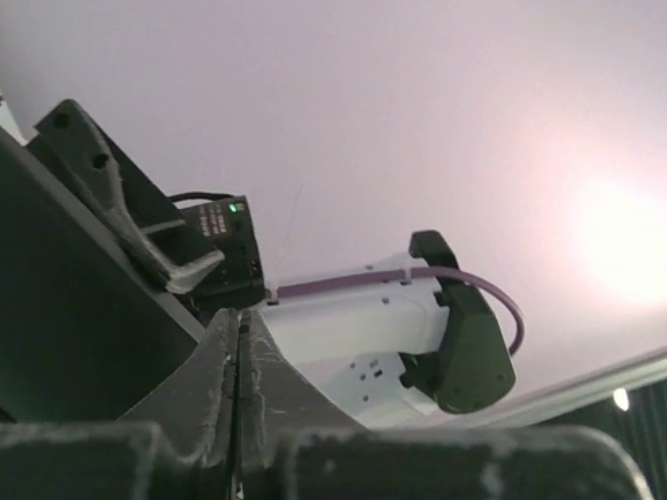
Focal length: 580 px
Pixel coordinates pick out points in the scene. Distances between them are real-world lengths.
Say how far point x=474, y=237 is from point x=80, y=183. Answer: 27.6 inches or so.
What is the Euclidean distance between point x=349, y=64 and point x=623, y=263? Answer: roughly 19.6 inches
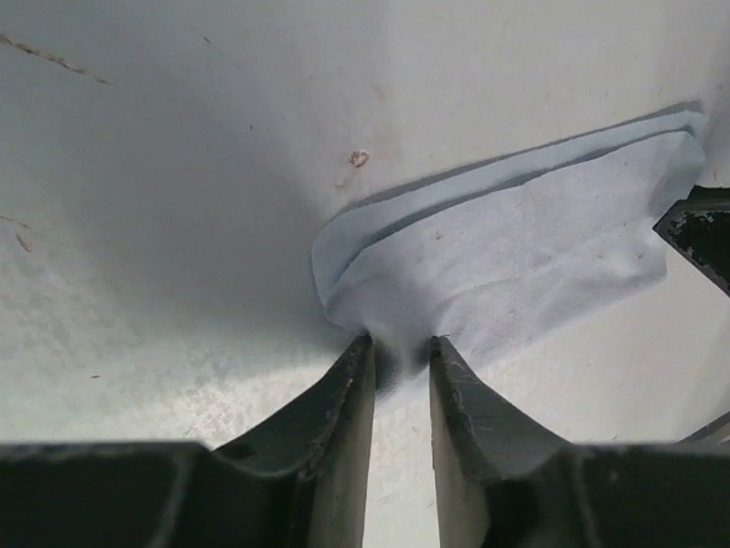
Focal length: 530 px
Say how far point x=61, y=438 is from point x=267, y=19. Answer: 4.0 inches or so.
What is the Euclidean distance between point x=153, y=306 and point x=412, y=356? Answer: roughly 3.0 inches
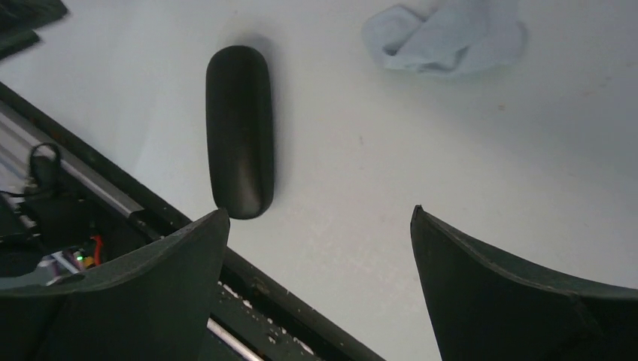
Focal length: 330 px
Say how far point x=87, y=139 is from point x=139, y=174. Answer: 3.5 inches or so.
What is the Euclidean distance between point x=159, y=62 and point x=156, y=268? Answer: roughly 13.1 inches
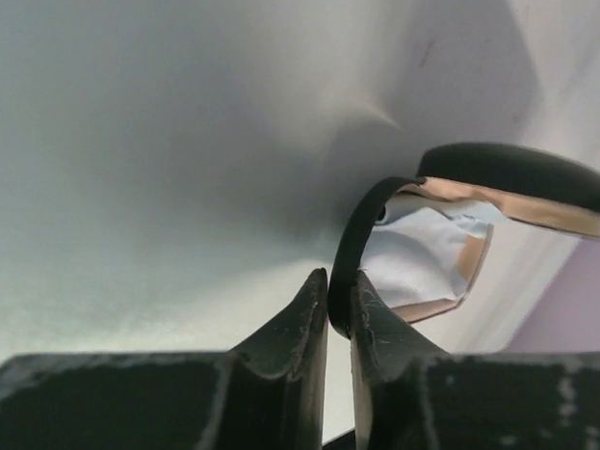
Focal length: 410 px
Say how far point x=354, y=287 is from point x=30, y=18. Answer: 3.7 inches or so.
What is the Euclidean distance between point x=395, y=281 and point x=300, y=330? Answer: roughly 3.2 inches
